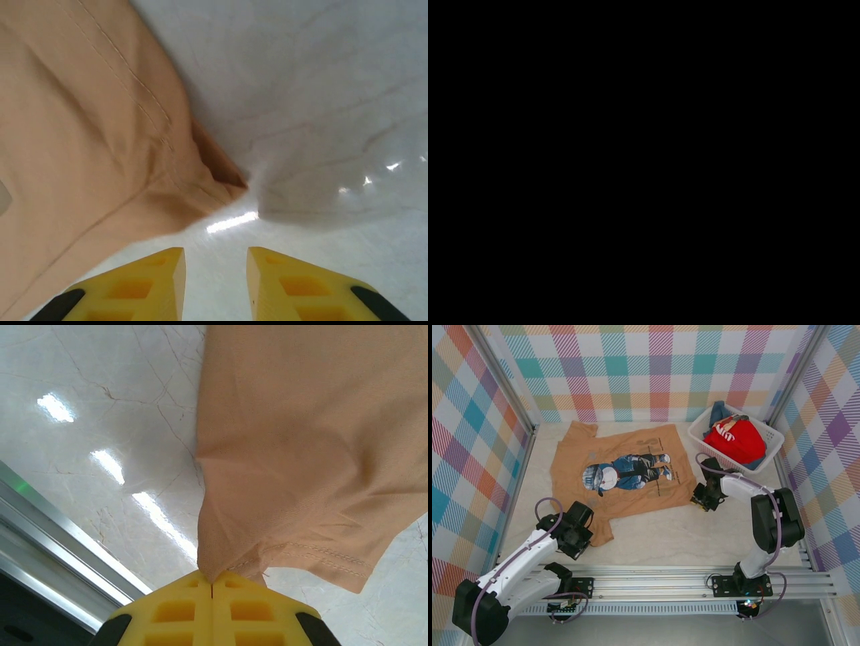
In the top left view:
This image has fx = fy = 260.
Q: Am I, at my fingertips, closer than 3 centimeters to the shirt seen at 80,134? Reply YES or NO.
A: NO
